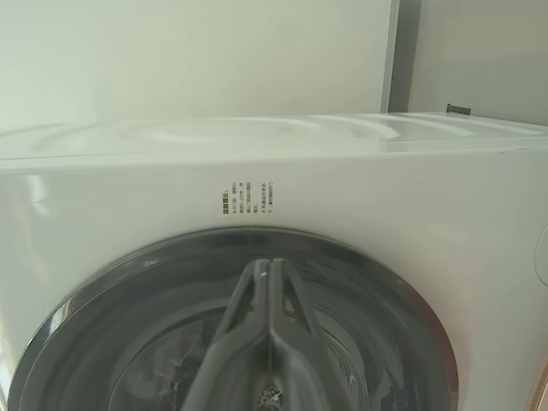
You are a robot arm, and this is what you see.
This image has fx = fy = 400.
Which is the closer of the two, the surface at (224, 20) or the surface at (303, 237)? the surface at (303, 237)
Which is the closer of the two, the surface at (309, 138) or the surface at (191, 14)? the surface at (309, 138)
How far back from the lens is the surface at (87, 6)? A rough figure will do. 34 inches
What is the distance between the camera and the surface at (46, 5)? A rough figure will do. 34 inches
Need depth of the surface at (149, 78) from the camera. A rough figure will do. 36 inches
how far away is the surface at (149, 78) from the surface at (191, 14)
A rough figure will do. 6 inches
